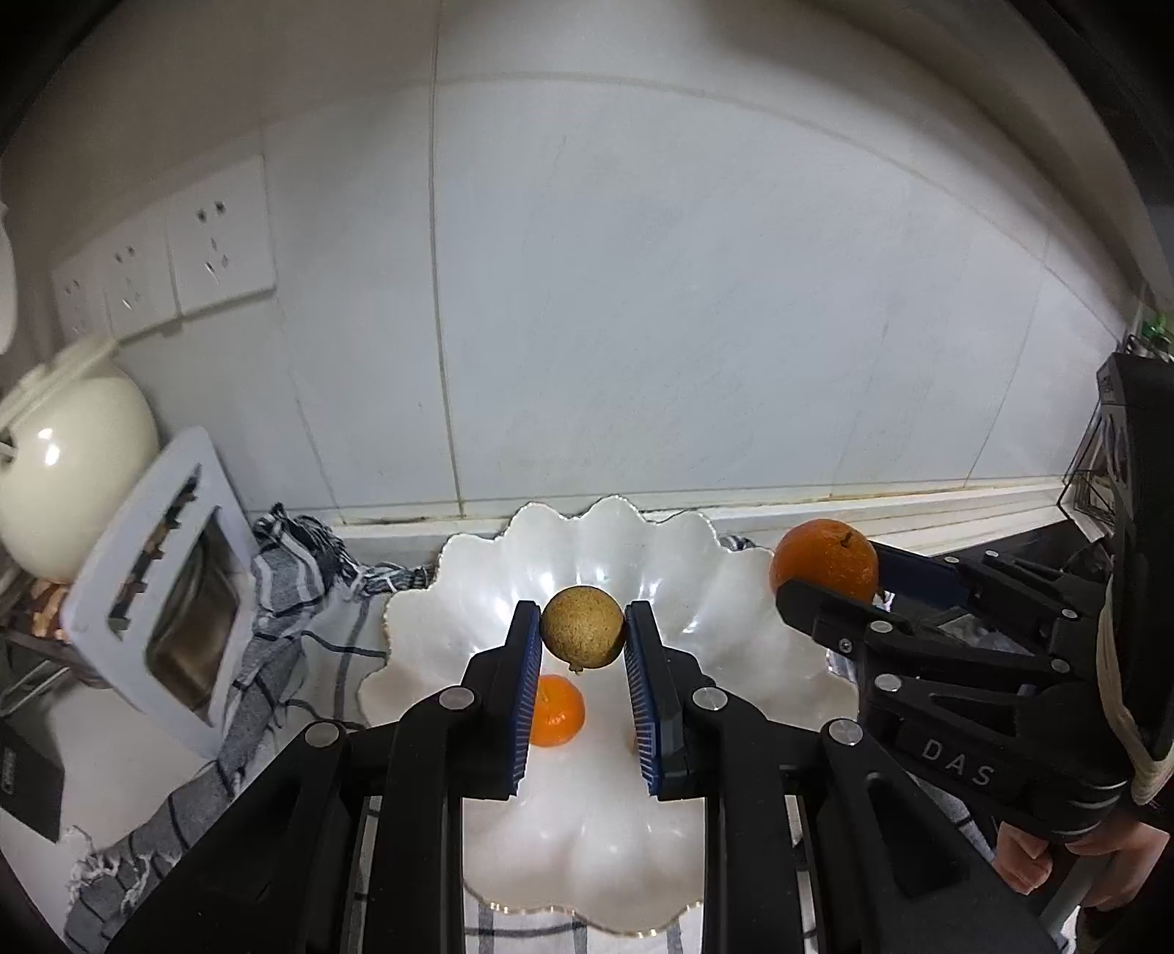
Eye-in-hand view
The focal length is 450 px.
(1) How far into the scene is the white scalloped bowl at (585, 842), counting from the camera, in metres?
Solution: 0.196 m.
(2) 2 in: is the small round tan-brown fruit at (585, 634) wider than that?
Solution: Nope.
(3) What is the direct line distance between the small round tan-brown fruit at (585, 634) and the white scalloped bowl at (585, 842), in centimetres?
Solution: 17.9 cm.
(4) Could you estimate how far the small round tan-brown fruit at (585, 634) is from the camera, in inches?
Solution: 4.3 in.
